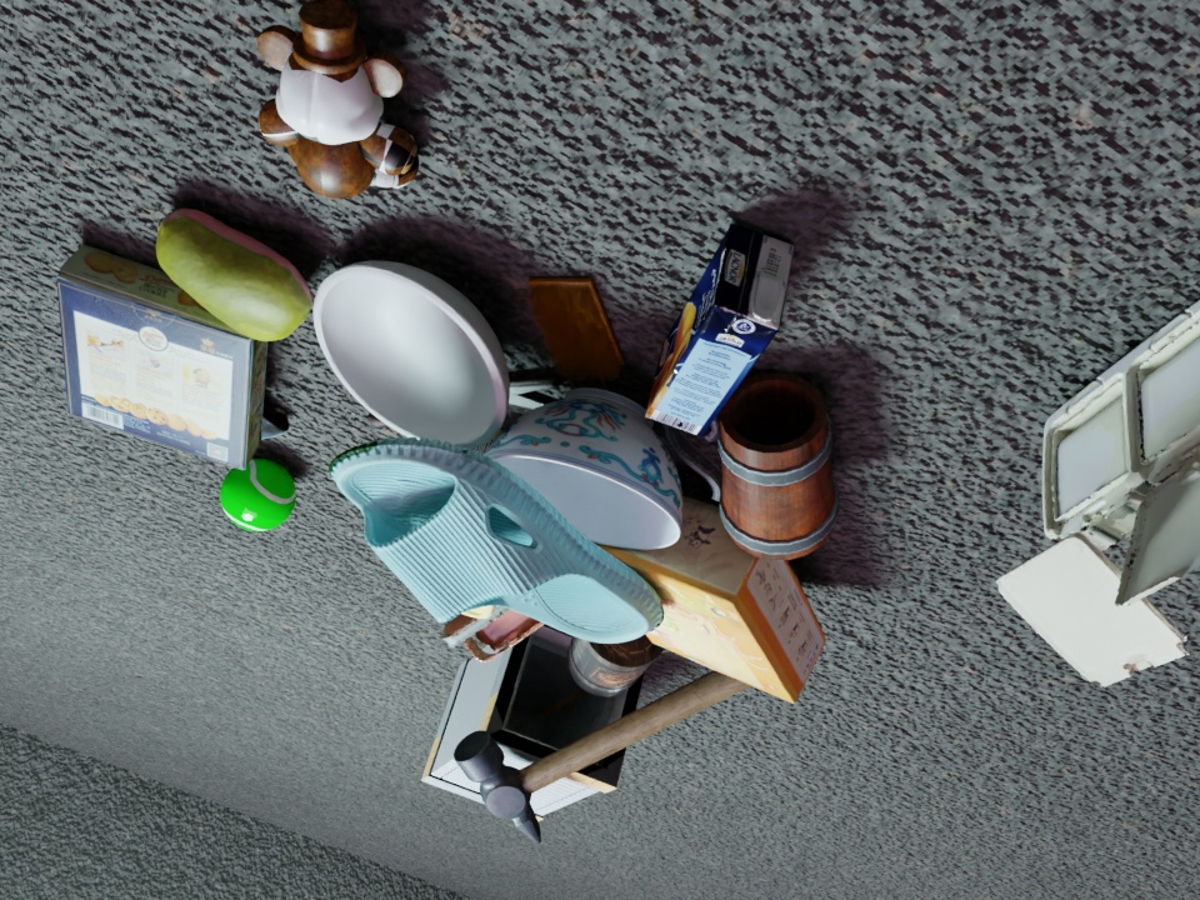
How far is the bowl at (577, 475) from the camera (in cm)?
78.7
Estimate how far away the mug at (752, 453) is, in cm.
76.6
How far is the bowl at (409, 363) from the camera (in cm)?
76.5
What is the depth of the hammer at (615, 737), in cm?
107.3
